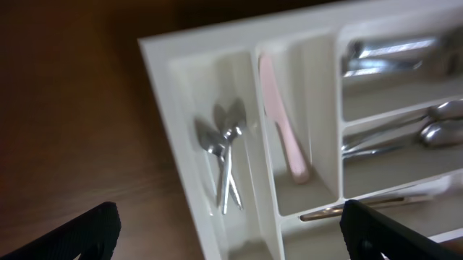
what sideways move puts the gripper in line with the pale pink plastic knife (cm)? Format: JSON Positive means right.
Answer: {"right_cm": 5.2}
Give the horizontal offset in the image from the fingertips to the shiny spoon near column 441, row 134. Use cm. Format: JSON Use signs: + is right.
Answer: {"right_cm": 27.8}
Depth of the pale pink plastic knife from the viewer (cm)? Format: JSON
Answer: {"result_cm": 28.1}
